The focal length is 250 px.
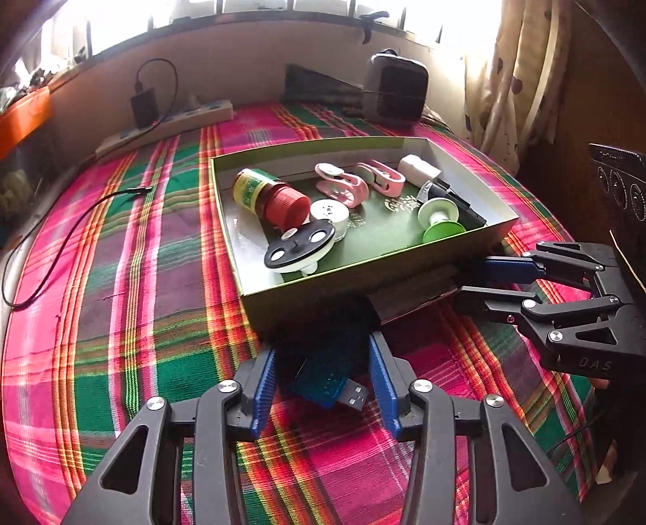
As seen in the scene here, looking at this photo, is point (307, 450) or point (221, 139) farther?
point (221, 139)

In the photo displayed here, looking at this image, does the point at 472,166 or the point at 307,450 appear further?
the point at 472,166

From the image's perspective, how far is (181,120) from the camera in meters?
0.295

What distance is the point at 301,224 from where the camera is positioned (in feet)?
0.555

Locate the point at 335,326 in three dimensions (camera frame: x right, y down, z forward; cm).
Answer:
(0.7, 2.7, 12.7)

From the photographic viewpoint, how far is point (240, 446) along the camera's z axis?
93 mm

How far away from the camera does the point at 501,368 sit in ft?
0.408

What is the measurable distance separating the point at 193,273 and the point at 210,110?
32.7cm

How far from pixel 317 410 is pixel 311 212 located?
12.0 cm

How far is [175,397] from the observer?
102 mm

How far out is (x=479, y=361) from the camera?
128mm

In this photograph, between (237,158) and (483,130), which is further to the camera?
(483,130)

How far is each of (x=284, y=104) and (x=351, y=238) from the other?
0.401 meters

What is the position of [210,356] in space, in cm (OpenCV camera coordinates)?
(-6.0, 4.4, 11.9)

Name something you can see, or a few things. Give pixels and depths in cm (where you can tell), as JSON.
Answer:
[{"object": "red-capped jar", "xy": [266, 196], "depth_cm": 15.7}, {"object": "white charger", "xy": [418, 169], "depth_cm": 22.0}, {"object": "black cable", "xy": [64, 244]}, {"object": "green spool", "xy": [440, 221], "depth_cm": 16.5}, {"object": "blue USB stick", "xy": [326, 384], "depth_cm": 10.9}, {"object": "shallow green box", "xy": [363, 278], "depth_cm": 12.8}]

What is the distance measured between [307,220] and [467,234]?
112 mm

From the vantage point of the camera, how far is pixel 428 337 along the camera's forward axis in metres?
0.137

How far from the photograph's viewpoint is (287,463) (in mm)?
91
